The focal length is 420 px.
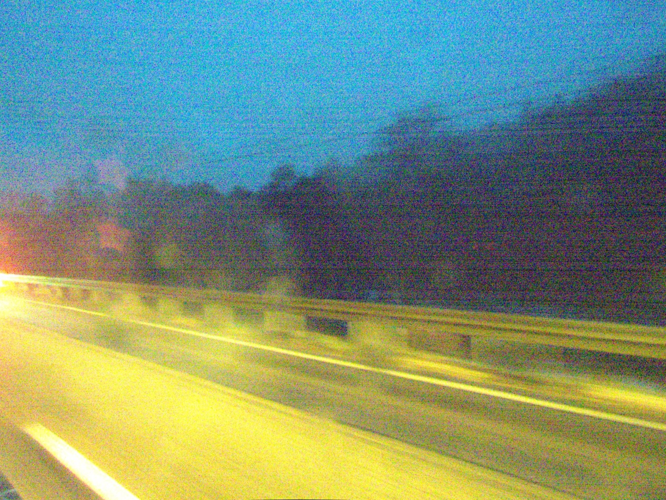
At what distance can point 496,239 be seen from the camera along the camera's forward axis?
120 feet

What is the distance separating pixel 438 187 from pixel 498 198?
29.5 feet

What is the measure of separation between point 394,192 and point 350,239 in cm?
738

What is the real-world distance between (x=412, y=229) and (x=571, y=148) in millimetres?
10879

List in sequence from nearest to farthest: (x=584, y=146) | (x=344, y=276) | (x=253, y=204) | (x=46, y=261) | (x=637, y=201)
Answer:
(x=637, y=201) < (x=584, y=146) < (x=344, y=276) < (x=46, y=261) < (x=253, y=204)

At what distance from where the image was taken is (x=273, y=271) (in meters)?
55.5

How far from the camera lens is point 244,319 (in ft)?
93.0

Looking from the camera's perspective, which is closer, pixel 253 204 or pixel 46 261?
pixel 46 261

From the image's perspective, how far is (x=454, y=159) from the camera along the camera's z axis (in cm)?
3009

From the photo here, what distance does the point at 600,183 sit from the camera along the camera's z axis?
1983 centimetres

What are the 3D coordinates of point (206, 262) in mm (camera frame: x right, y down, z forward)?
(-13222, 1285, 42443)

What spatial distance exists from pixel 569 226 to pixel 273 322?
17.3m

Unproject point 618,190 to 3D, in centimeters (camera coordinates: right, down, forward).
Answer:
(1475, -300, 2270)

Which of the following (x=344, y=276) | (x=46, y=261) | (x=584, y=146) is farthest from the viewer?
(x=46, y=261)

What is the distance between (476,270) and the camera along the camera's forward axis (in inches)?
1276

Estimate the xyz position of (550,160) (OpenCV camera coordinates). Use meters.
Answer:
(13.09, -5.29, 26.16)

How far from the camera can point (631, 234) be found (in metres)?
21.3

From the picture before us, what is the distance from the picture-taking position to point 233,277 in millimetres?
47668

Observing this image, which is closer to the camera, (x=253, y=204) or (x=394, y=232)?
(x=394, y=232)

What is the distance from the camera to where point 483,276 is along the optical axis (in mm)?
32752

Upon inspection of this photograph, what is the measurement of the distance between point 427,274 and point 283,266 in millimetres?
29000

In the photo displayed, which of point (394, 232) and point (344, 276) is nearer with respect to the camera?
point (394, 232)

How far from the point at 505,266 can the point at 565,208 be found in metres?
28.1
